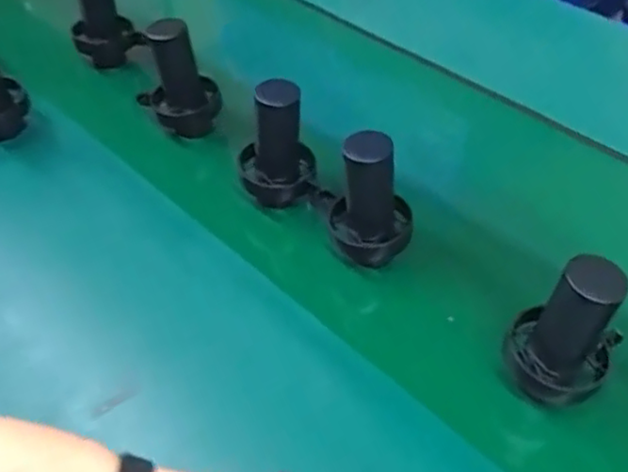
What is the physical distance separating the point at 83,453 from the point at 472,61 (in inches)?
57.92

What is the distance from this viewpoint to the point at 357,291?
2.856ft

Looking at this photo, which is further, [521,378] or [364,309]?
[364,309]

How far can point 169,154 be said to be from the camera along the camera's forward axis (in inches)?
39.52

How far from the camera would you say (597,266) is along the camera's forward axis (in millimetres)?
549

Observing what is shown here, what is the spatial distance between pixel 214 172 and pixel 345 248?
29.5 cm

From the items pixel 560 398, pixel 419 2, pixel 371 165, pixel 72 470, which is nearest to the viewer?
pixel 72 470

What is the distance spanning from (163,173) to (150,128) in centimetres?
10.0

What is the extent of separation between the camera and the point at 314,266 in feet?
2.939

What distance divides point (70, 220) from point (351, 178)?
0.400 metres

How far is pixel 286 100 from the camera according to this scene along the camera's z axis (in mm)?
752

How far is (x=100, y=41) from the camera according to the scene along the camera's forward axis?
1.040 meters

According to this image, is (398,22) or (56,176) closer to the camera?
(56,176)

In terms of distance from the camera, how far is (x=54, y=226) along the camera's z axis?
2.797 feet

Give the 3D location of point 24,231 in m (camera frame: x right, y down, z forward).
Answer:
(-0.375, -0.006, 0.854)

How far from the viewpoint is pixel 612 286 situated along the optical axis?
0.543 meters

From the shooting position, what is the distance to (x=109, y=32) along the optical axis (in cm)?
109.1

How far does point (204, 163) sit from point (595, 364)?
1.978ft

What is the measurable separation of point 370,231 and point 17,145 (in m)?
0.552

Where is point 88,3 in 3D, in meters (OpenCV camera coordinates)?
(-0.360, -0.373, 1.046)

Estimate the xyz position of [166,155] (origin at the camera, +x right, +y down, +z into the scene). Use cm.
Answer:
(-22.8, -12.4, 100.6)

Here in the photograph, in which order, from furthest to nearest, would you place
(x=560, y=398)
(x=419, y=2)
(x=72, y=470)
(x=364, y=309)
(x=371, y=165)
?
(x=419, y=2), (x=364, y=309), (x=371, y=165), (x=560, y=398), (x=72, y=470)

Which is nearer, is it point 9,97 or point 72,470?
point 72,470
